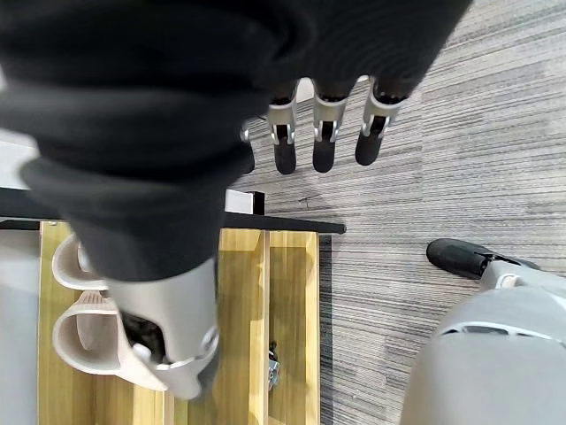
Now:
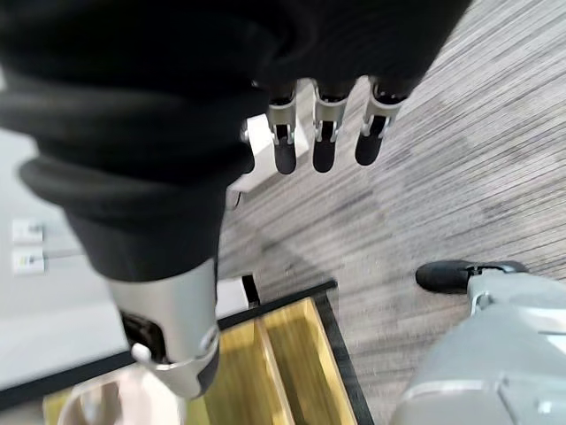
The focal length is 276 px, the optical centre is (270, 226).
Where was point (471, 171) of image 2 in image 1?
[537, 160]
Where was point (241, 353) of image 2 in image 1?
[239, 256]
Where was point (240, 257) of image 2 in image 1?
[258, 174]
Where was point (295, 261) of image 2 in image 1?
[312, 195]
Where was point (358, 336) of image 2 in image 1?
[347, 282]
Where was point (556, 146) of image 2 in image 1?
out of view
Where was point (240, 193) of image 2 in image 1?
hidden
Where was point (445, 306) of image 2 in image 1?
[443, 283]
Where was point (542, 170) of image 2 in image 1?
out of view
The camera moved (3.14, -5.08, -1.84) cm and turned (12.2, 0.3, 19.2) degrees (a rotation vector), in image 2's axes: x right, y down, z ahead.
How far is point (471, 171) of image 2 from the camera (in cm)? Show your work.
Same point in image 1: (537, 160)
Lens distortion: small
Corrected for the turn = (537, 160) rotated by (-12.2, -0.3, -19.2) degrees = (494, 141)
Parallax in y = 141 − 171 = -30 px
Pixels from centre = 141 − 226 = -85 px
Depth = (focal length × move down − pixels from centre × move ahead) / parallax = (276 × (-5.08) − (-85) × (-1.84)) / (-30) = (-1402.08 − 156.4) / (-30) = -1558.48 / (-30) = 51.9 cm
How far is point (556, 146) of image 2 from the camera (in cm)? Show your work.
Same point in image 1: out of view, so can't triangulate
Depth by eye ≈ 44.8 cm
